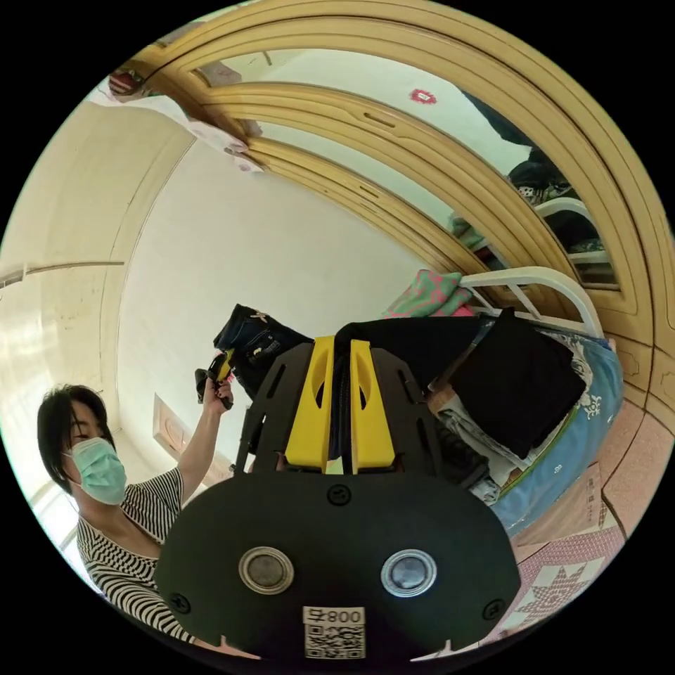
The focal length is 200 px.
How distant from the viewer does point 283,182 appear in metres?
0.845

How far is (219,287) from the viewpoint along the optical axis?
3.183ft

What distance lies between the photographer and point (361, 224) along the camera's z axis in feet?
2.880

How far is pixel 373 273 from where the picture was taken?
0.922m

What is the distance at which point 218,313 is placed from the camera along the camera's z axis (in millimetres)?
1003

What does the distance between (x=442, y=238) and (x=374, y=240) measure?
1.435ft

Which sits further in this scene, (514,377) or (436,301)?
(436,301)

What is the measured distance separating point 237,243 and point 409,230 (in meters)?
0.892

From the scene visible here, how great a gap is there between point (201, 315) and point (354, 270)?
942 mm

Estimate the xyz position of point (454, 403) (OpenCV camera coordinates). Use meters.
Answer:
(0.322, 0.171, 0.482)

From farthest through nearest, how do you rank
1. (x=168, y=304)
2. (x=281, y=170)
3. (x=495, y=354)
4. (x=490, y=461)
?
(x=168, y=304)
(x=281, y=170)
(x=495, y=354)
(x=490, y=461)

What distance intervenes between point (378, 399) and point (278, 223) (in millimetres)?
1103

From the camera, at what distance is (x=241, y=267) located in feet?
3.102

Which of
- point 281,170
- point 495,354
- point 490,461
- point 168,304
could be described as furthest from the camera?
point 168,304

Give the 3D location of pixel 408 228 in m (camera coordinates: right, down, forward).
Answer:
(0.241, -0.401, 0.599)

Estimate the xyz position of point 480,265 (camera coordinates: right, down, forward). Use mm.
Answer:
(451, -248, 506)

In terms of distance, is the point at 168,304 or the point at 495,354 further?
the point at 168,304

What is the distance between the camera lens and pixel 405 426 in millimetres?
68

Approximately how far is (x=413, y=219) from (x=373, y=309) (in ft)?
1.621

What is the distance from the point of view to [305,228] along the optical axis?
89.7 cm

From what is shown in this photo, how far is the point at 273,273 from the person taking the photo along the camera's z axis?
37.32 inches

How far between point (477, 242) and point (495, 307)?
24.9 cm

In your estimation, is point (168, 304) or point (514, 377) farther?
point (168, 304)
